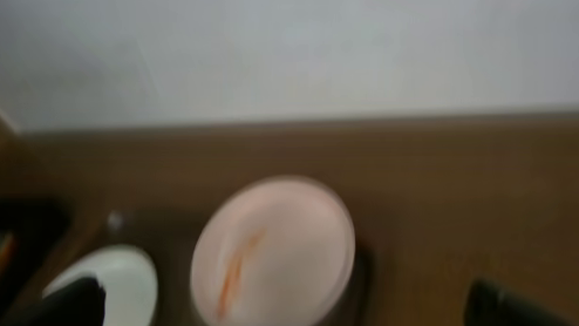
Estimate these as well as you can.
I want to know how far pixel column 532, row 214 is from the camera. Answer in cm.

39.5 cm.

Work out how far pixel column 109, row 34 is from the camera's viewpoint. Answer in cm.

62.6 cm.

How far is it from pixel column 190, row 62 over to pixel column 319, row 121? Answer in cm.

23.1 cm.

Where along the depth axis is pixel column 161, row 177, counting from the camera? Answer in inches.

25.3 in.

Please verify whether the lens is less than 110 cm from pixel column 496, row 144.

Yes.

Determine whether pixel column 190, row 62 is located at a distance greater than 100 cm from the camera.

No.

